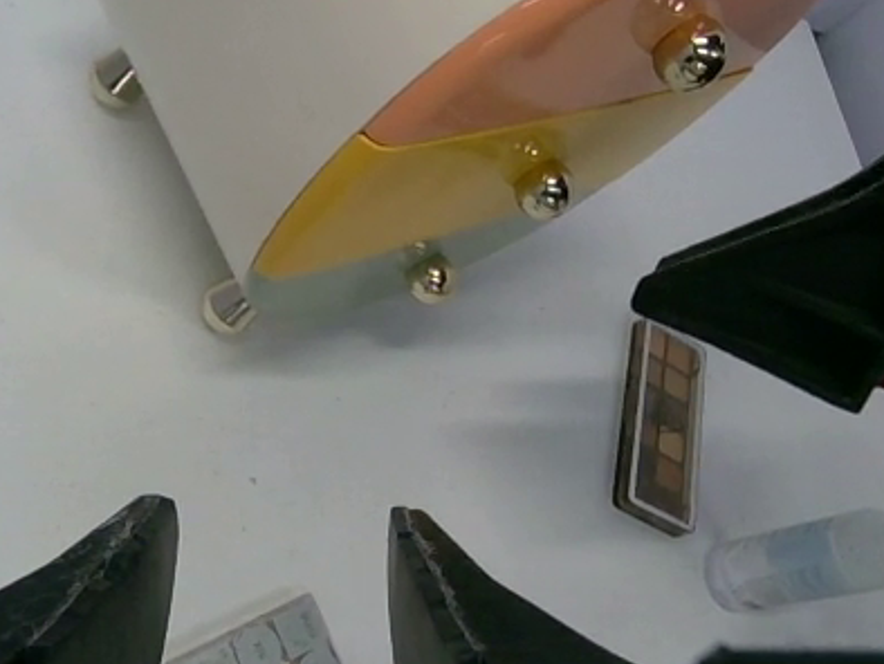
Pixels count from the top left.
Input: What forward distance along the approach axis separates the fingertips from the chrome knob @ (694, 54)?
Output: 17.4 centimeters
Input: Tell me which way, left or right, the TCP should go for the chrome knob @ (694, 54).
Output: right
